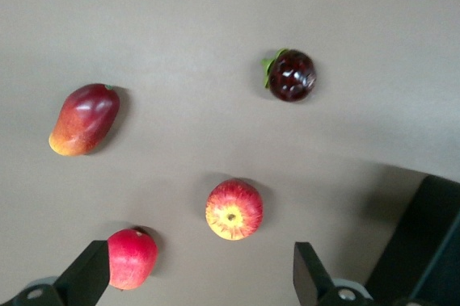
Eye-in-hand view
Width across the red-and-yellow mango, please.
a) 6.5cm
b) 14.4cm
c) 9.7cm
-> a
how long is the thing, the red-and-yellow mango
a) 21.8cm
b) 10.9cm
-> b
